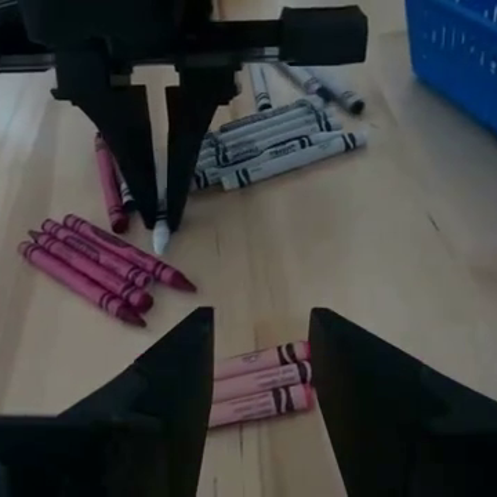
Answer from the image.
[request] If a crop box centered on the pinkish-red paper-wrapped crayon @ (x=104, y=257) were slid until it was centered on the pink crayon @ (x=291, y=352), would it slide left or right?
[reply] right
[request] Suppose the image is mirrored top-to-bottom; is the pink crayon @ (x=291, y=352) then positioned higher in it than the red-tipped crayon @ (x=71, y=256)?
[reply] yes
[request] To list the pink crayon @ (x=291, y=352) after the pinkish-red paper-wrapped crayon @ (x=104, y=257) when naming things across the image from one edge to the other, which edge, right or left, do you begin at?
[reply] left
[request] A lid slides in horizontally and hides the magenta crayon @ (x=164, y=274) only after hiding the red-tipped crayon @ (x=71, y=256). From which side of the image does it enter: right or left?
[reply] left
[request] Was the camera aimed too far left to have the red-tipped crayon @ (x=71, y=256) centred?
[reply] no
